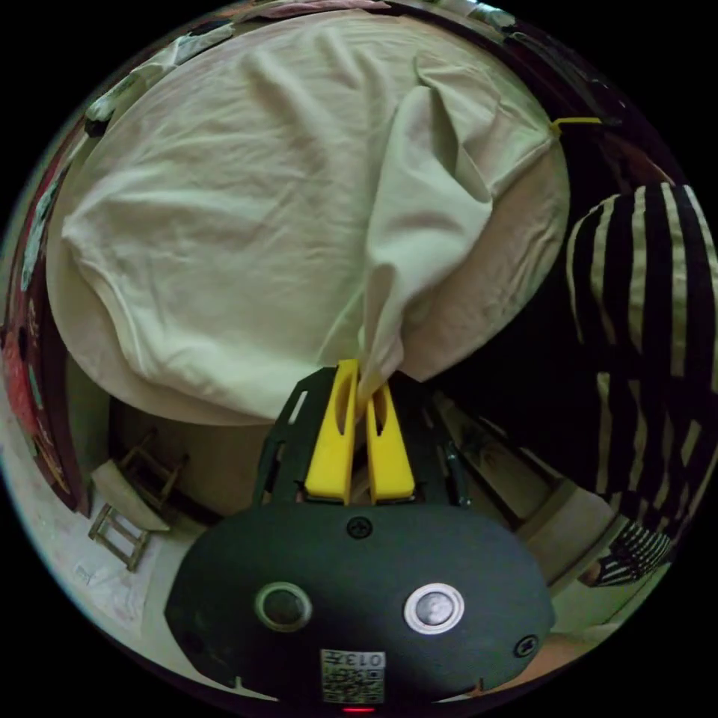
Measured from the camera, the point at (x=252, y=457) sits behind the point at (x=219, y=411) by 35 in.
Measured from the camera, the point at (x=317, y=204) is 5 in away.
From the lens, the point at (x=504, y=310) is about 7 in away.
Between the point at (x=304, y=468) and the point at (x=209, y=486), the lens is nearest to the point at (x=304, y=468).
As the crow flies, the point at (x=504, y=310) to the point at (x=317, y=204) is 8 in.
